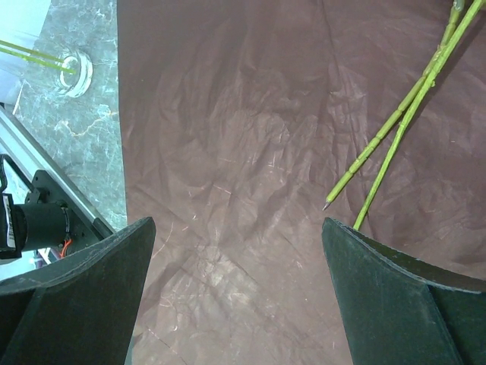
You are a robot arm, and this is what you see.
Relative to my fingers, the stem near (446, 51) is on my right.
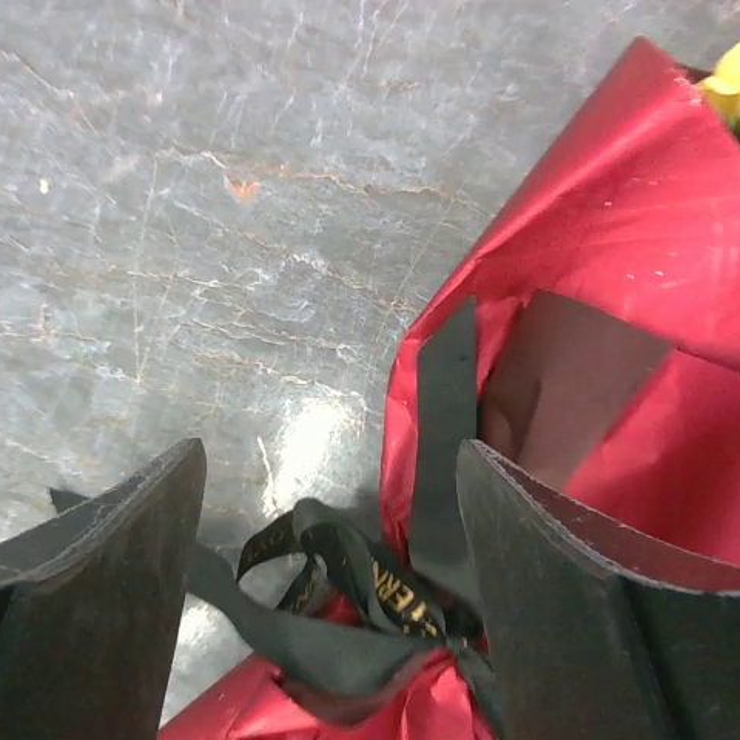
Relative to my fingers, the black ribbon is on my right.
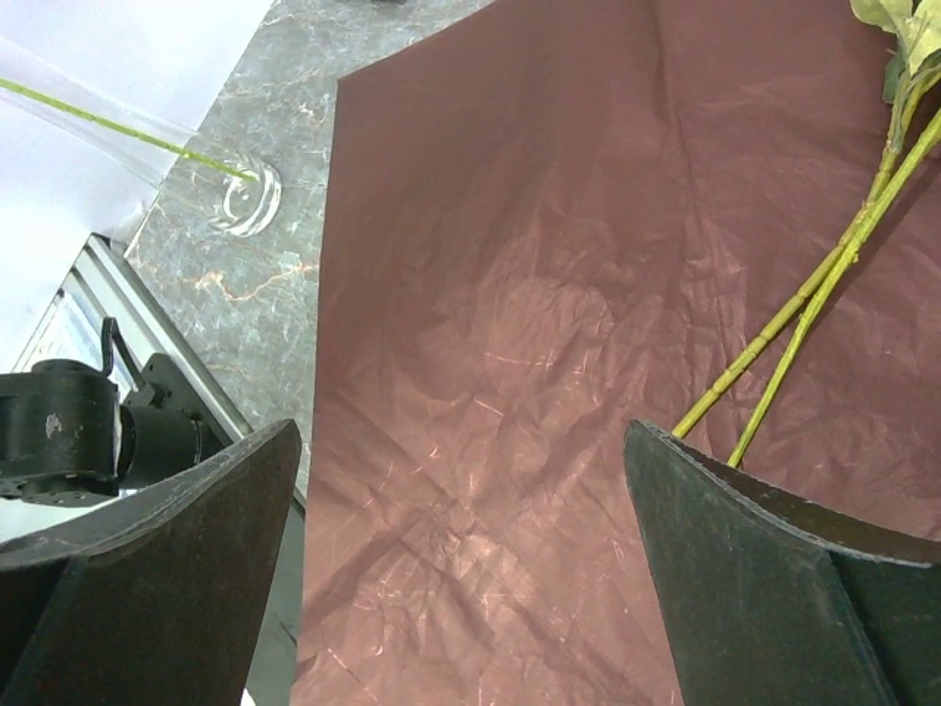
Relative to my fingers, the stem near (929, 138) is on my right.
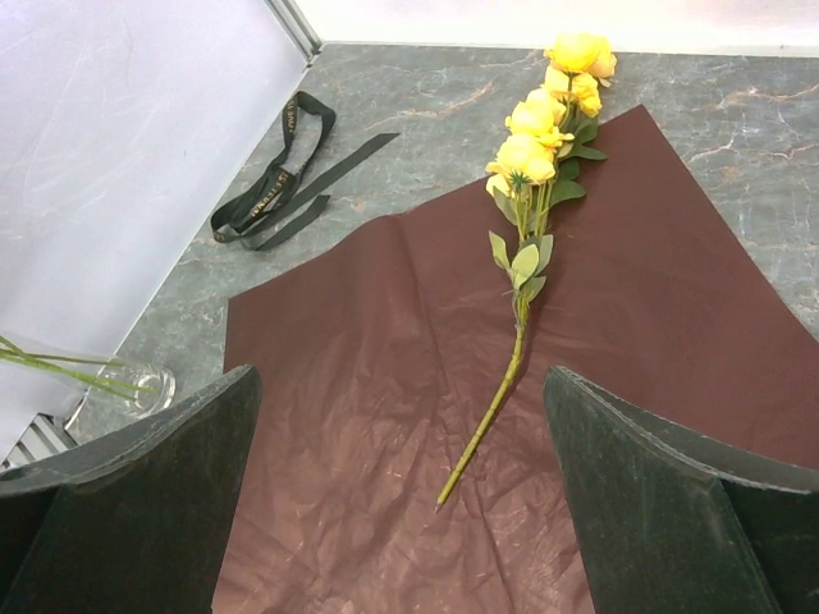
Relative to my fingers, the yellow bloom near (521, 156) is on my right.
